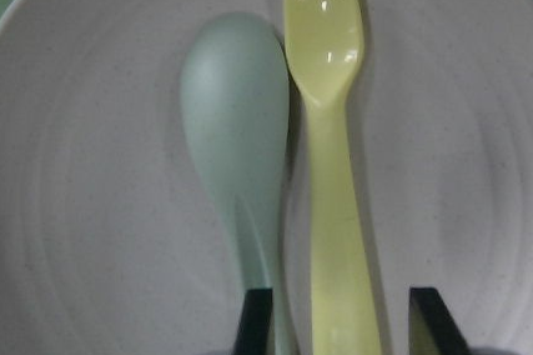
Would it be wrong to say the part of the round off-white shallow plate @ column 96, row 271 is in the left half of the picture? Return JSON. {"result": "no"}
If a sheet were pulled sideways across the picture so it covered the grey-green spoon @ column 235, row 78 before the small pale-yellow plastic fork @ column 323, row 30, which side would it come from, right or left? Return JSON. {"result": "left"}
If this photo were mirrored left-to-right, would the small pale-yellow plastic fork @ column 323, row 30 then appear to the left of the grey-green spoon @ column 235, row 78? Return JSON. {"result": "yes"}
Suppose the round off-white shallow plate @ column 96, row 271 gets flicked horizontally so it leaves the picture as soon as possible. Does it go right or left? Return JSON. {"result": "left"}
